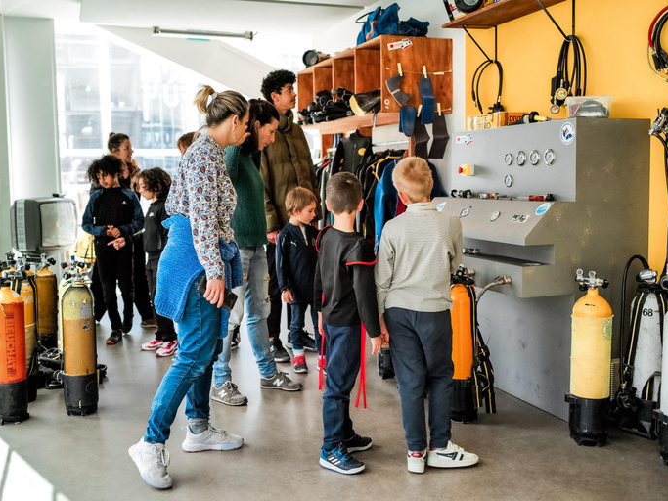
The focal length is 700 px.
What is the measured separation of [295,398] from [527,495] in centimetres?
150

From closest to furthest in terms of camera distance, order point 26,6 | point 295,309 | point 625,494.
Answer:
point 625,494 < point 295,309 < point 26,6

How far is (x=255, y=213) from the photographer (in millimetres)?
3658

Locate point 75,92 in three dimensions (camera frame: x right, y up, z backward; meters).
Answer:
(-3.56, 2.18, -9.53)

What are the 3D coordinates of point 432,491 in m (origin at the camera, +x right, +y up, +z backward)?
(0.38, -0.93, -2.69)

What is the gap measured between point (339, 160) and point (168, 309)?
3.52 metres

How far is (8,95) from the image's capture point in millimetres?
6833

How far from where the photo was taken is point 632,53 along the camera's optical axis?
3.39 m

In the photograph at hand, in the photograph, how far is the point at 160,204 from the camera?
482 cm

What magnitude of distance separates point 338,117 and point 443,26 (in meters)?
1.53

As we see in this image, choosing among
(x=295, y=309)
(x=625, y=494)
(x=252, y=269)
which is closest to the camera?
(x=625, y=494)

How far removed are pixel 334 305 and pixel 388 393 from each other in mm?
1253

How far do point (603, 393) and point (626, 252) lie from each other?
2.40ft

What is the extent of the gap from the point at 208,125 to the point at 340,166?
127 inches

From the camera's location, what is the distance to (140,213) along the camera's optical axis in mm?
5258

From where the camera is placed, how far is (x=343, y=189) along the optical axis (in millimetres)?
2834

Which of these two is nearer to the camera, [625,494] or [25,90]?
[625,494]

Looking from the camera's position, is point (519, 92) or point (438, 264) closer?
point (438, 264)

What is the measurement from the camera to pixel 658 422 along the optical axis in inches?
119

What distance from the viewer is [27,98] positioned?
22.6 ft

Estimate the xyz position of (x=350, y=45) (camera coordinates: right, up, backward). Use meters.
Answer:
(0.16, 1.93, -6.56)

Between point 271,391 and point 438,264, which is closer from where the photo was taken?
point 438,264

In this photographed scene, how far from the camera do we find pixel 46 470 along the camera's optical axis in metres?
2.91
